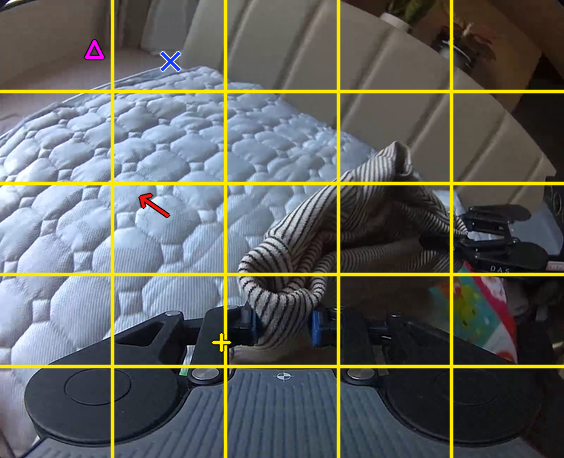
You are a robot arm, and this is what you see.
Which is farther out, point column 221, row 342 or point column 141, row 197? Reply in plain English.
Point column 141, row 197 is the more distant one.
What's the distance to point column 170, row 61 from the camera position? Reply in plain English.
That's 946 mm.
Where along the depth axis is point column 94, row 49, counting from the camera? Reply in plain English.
It's roughly 825 mm from the lens.
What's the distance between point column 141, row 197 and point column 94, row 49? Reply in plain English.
1297 mm or so.
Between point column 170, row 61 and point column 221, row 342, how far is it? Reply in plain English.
Around 1290 mm.
